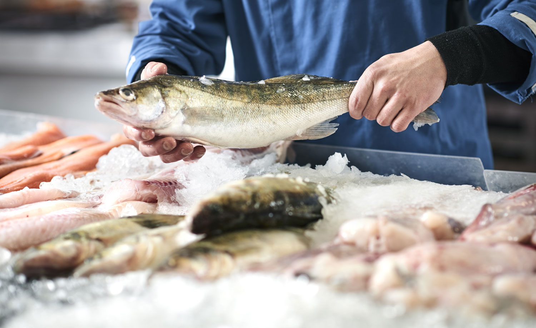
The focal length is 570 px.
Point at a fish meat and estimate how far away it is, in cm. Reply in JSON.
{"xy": [234, 109], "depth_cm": 78.2}
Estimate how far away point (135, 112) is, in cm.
73.0
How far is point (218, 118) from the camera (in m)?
0.772
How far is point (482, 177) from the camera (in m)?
0.787
